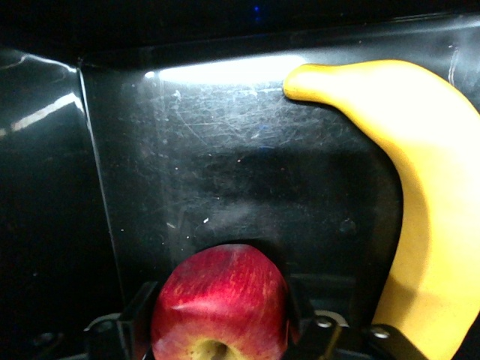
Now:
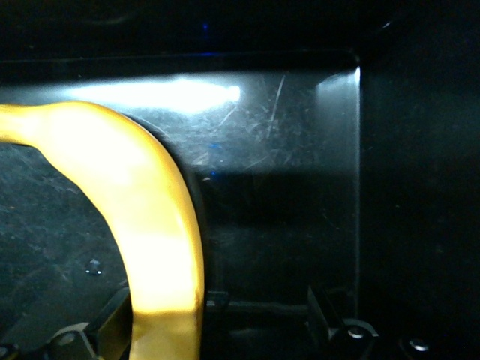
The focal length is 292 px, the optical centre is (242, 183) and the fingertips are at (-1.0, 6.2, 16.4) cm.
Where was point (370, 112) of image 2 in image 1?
out of view
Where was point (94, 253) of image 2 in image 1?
[350, 214]
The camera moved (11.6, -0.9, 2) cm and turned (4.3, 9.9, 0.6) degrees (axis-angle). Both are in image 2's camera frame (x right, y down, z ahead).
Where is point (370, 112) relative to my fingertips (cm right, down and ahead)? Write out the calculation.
Match in image 1: out of view, so can't triangulate
Depth by eye: about 14.6 cm
Right of the camera = (x - centre x) * depth / focal length = (370 - 242) * 14.6 / 292 = 6.4 cm
Down from the camera = (y - centre y) * depth / focal length = (112 - 183) * 14.6 / 292 = -3.5 cm
From the fingertips = (right, down, depth) - fingertips = (6.4, -3.5, 14.6) - (-1.0, 6.2, 16.4) = (7.4, -9.7, -1.8) cm
Between the fingers? no
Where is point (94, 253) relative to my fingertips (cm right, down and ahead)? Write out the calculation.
Match in image 1: (350, 214)
Lens distortion: small
Corrected for the turn = (350, 214) rotated by (-4.3, -9.9, -0.6) degrees = (297, 234)
Shift in x = 297 - 94 = 203 px
Pixels from centre = 297 - 242 = 55 px
Depth = (focal length * move right - pixels from centre * move ahead) / shift = (292 * 11.6 - 55 * 2) / 203 = (3387.2 - 110) / 203 = 3277.2 / 203 = 16.1 cm
Right of the camera = (x - centre x) * depth / focal length = (94 - 242) * 16.1 / 292 = -8.2 cm
Down from the camera = (y - centre y) * depth / focal length = (253 - 183) * 16.1 / 292 = 3.9 cm
From the fingertips = (right, down, depth) - fingertips = (-8.2, 3.9, 16.1) - (-1.0, 6.2, 16.4) = (-7.2, -2.3, -0.3) cm
Between the fingers? no
